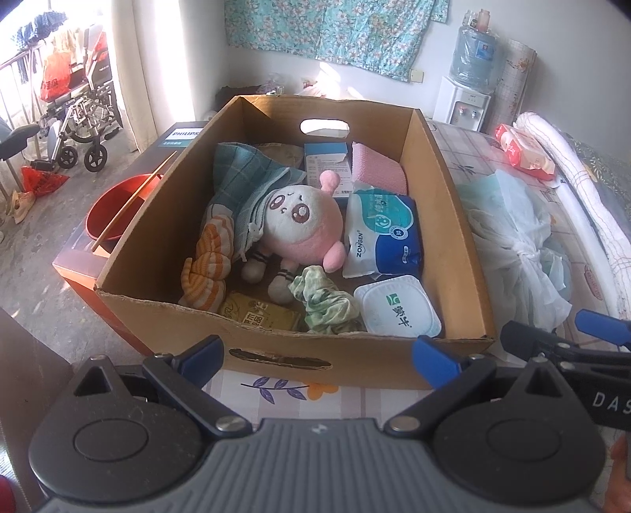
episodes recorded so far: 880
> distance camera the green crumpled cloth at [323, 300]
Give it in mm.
The depth of the green crumpled cloth at [323, 300] is 228 millimetres.
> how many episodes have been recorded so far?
880 episodes
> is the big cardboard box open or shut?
it's open
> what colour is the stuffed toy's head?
the stuffed toy's head is pink.
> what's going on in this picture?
a gripper is facing a cardboard box on a table, filled with a plush toy, cloths and assorted packages, with a water dispenser and a wheelchair in the background.
